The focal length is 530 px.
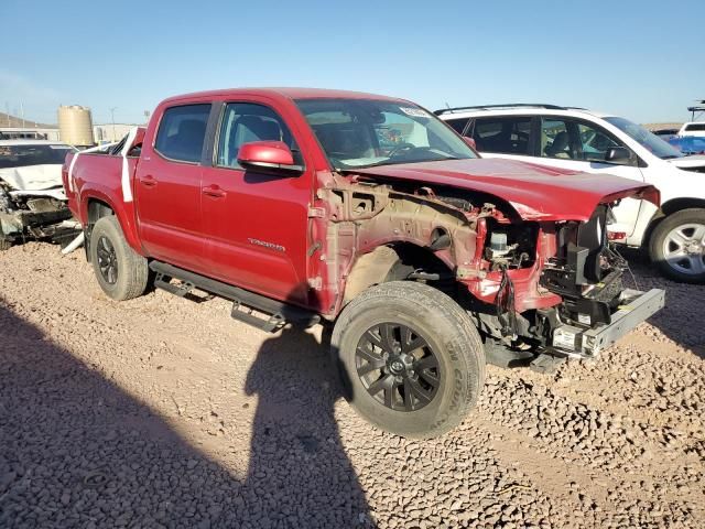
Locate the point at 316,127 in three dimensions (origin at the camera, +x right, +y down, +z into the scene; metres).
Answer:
(-0.24, -0.92, 3.59)

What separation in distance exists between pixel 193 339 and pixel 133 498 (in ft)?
6.87

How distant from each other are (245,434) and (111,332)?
2159 millimetres

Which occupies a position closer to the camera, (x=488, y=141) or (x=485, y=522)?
(x=485, y=522)

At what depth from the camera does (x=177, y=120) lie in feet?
15.0

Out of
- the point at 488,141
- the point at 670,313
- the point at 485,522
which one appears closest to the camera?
the point at 485,522

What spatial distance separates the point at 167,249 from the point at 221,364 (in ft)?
3.94

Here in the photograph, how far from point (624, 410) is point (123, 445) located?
3076 millimetres

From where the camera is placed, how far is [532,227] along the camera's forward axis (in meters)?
2.90

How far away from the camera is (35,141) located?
901 cm

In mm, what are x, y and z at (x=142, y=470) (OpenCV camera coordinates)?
(-1101, 1078, 2801)

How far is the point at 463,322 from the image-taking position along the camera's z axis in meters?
2.91

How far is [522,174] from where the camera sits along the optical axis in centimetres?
318

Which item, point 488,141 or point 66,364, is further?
point 488,141

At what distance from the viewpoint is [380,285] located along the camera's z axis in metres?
3.21

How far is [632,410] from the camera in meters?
3.45

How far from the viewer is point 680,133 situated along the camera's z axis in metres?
18.0

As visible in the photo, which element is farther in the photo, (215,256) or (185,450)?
(215,256)

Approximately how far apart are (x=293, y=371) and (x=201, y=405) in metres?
0.72

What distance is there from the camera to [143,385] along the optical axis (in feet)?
12.4

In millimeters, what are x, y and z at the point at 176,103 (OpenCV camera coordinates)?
(-1516, -1392, 4605)

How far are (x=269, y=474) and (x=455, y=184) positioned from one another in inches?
71.4

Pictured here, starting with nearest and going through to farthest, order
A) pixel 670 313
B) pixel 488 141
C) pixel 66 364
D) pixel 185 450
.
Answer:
pixel 185 450, pixel 66 364, pixel 670 313, pixel 488 141
